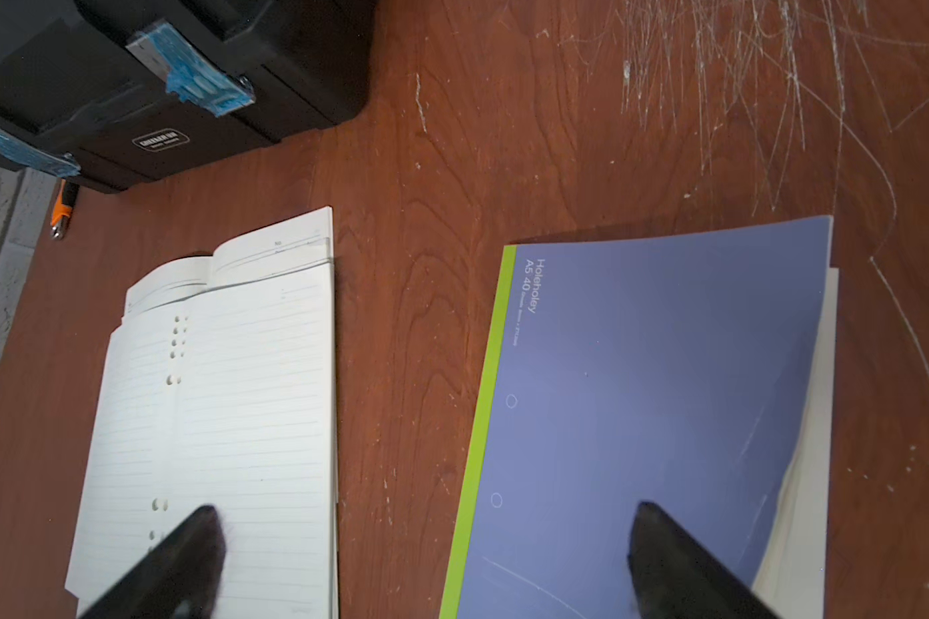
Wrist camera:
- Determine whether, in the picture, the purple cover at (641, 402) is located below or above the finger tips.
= above
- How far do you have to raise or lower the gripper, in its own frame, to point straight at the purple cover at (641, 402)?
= down by 5.9cm
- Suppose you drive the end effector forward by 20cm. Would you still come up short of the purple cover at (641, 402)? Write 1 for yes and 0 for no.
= 0
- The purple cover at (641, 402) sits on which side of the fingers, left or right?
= right
